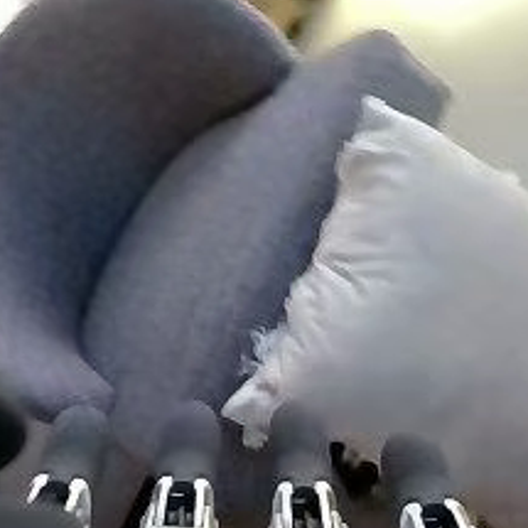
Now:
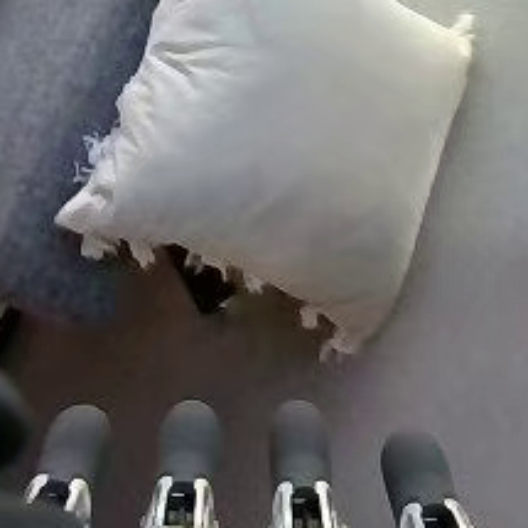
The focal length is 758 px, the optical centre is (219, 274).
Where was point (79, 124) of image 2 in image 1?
[249, 320]
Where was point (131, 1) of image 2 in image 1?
[303, 210]
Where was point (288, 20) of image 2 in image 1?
[452, 235]
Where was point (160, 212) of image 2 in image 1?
[322, 409]
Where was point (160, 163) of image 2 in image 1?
[324, 363]
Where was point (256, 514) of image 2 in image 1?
out of view
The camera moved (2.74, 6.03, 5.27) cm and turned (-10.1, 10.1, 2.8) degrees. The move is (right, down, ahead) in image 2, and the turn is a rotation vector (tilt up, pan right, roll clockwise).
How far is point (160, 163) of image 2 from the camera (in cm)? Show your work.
In image 1: (324, 363)
Lens distortion: small
With the camera's turn undone = (324, 363) rotated by (10.1, -10.1, -2.8) degrees = (190, 227)
Shift in y = 227 - 163 = 64 px
Pixels from centre = 227 - 274 = -47 px
Depth = (focal length · move down - pixels from centre · move ahead) / shift = (758 · 6.03 - (-47) · 5.27) / 64 = (4570.74 - (-247.69)) / 64 = 4818.43 / 64 = 75.3 cm
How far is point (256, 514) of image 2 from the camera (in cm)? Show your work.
In image 1: out of view, so can't triangulate
Depth ≈ 90.7 cm
